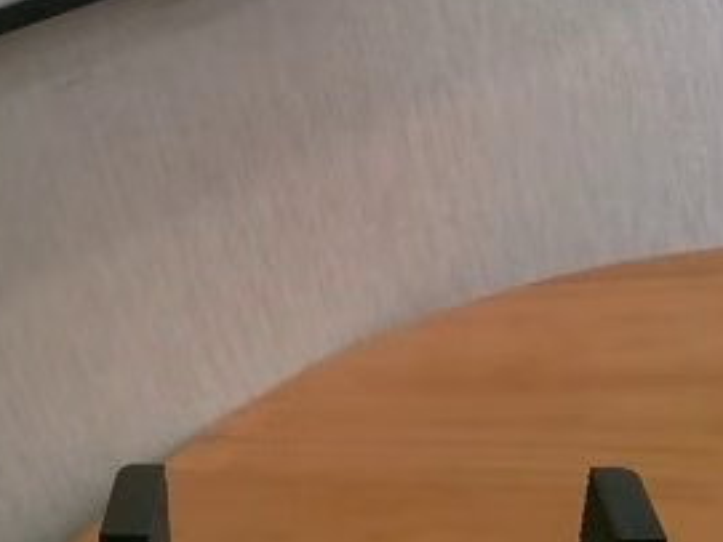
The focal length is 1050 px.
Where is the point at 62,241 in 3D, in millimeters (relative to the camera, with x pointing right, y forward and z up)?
(-150, 519, 15)

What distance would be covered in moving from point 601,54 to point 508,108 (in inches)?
3.55

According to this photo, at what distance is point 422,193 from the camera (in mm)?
646

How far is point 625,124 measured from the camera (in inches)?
29.16

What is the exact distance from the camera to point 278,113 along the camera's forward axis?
0.577 meters

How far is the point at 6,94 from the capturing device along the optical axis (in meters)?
0.489

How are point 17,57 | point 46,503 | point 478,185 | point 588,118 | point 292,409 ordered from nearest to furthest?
point 17,57, point 46,503, point 292,409, point 478,185, point 588,118

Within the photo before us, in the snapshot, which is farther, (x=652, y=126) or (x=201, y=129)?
(x=652, y=126)

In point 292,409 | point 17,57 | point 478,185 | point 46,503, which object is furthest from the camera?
point 478,185

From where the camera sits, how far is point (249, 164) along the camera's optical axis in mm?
573

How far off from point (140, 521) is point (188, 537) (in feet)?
1.161

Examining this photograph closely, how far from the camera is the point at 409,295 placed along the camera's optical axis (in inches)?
25.75

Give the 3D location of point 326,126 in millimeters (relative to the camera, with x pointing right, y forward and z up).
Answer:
(-20, 598, 83)

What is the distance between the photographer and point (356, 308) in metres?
0.633

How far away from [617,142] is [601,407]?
29.0cm

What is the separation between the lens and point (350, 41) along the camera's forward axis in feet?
1.954

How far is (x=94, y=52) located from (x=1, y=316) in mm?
138

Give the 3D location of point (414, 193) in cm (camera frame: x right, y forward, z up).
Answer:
(3.2, 64.3, 4.8)

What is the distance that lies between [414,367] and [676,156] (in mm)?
311

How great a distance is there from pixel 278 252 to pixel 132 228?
0.091 metres

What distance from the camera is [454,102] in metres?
0.649

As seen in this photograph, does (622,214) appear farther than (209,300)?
Yes
